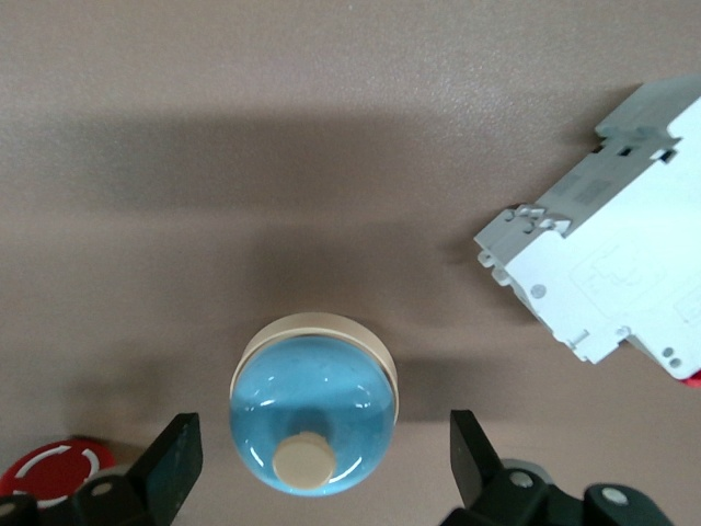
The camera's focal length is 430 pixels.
how about the white module at x=599, y=256, up or down from the gripper axis in the gripper cam?
up
lateral delta fingertips to the white module at x=599, y=256
Round it.
8 cm right
The white module at x=599, y=256 is how far from the camera? Round it.
12 cm
